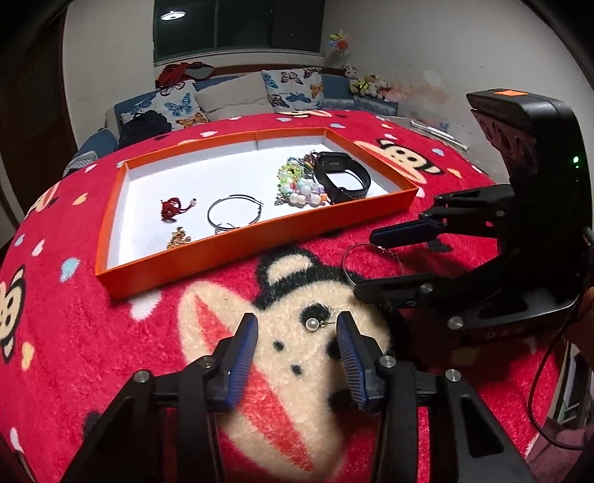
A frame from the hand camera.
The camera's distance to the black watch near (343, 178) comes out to 0.259 meters.
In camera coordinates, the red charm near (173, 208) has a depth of 0.181 meters.
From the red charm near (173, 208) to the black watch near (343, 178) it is 0.192 meters.
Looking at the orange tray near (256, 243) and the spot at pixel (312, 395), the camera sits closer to the spot at pixel (312, 395).
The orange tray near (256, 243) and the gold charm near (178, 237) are 0.070 meters apart.
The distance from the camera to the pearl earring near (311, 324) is 0.131 meters.
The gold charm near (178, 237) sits 0.168 meters from the camera.
